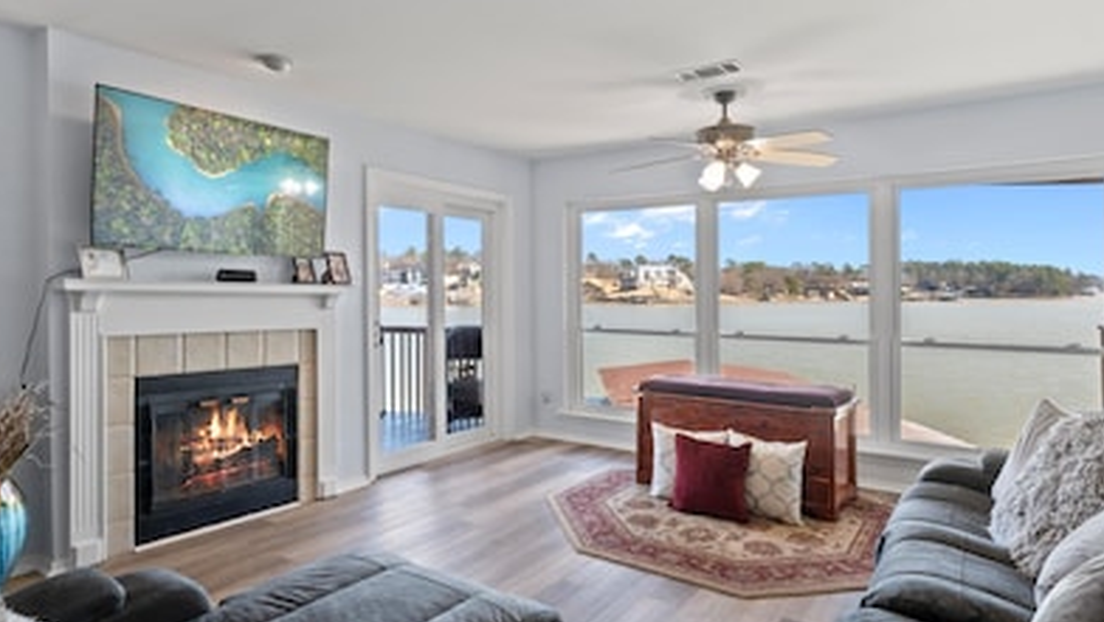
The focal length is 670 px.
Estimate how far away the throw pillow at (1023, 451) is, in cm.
230.1
